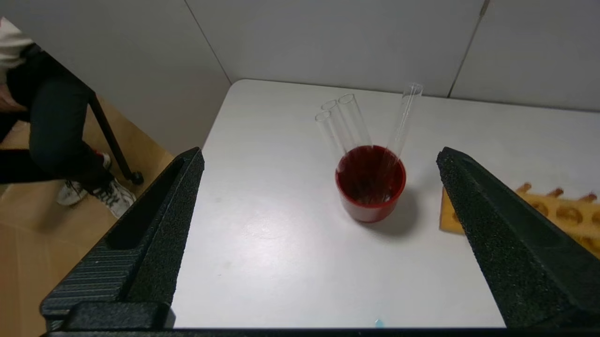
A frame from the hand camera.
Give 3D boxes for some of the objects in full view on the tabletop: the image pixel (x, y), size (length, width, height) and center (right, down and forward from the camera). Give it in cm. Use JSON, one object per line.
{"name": "red cup", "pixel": [356, 172], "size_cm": [8.3, 8.1, 9.0], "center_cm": [9.2, 2.8, 40.4]}

